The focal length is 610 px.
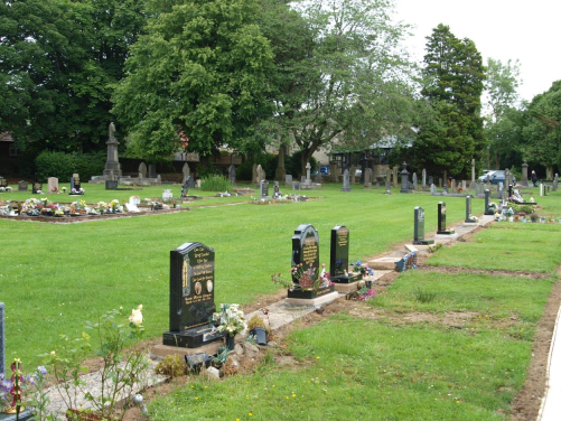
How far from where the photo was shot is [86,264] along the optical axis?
12108 millimetres

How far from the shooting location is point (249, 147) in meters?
41.8

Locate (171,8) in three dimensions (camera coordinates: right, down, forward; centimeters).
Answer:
(-749, -1394, 4217)

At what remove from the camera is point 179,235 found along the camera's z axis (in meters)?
17.1

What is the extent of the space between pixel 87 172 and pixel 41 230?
27.9 m

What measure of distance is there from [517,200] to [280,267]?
70.1 feet

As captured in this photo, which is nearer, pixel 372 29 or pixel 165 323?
pixel 165 323

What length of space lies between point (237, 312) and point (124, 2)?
144 ft

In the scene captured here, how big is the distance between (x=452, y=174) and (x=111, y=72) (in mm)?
29331

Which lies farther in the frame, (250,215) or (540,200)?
(540,200)

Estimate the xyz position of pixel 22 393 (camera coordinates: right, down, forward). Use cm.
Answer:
(-180, 128, 431)

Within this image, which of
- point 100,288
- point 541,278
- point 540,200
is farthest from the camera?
point 540,200

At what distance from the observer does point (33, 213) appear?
19974 mm

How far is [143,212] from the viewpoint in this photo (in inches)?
906

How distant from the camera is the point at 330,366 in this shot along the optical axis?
6486 mm

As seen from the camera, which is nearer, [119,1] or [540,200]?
[540,200]

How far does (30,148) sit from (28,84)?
754 cm

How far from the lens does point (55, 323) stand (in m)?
7.79

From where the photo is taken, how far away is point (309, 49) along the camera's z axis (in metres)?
45.2

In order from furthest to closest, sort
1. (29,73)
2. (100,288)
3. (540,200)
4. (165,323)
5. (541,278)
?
(29,73) > (540,200) > (541,278) > (100,288) > (165,323)

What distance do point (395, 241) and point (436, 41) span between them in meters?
40.6

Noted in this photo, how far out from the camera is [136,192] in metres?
33.2

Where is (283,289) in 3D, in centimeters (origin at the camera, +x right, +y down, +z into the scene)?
(6, 137, 1059)
